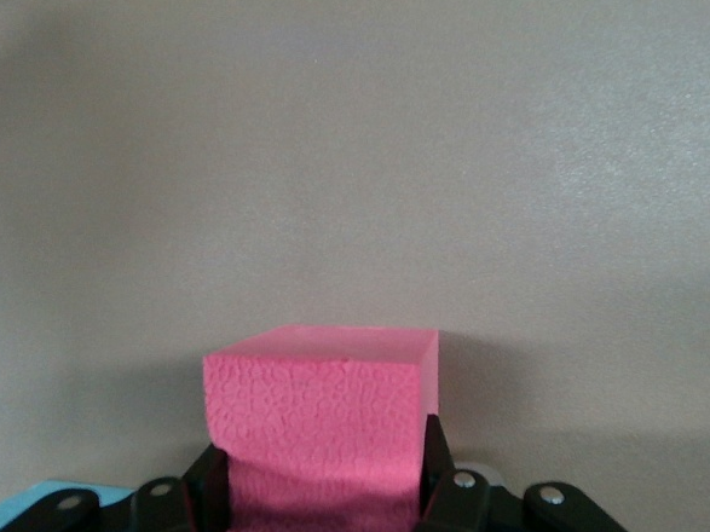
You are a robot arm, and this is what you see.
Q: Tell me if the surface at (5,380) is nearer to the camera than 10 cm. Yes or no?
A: No
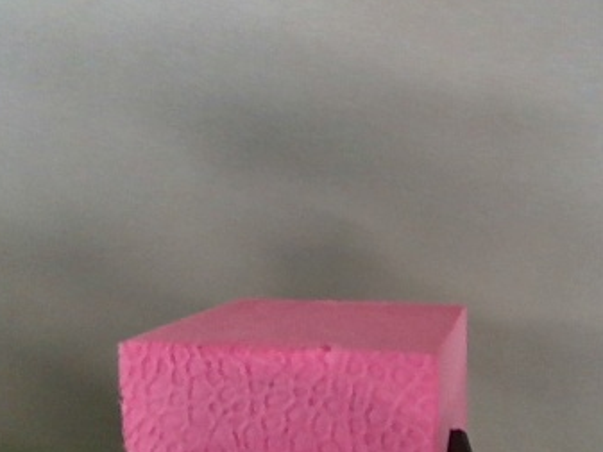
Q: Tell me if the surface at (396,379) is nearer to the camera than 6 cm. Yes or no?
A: No
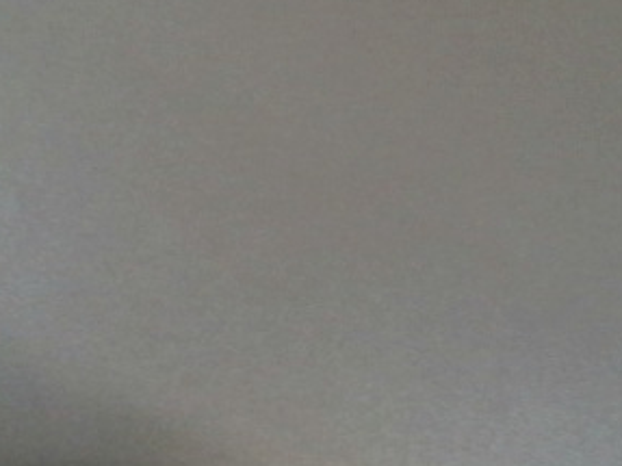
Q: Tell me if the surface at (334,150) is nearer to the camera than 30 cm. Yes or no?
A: Yes
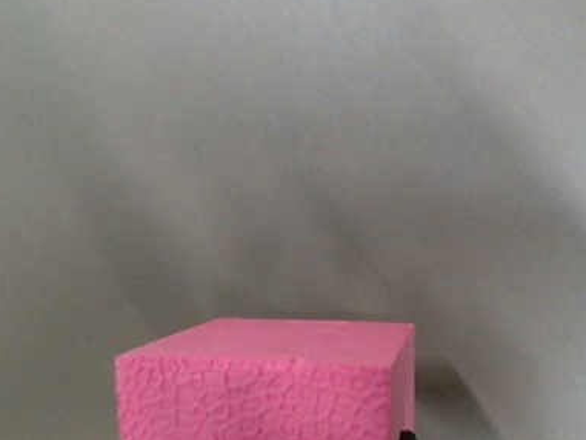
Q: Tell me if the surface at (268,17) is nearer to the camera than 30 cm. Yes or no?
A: Yes
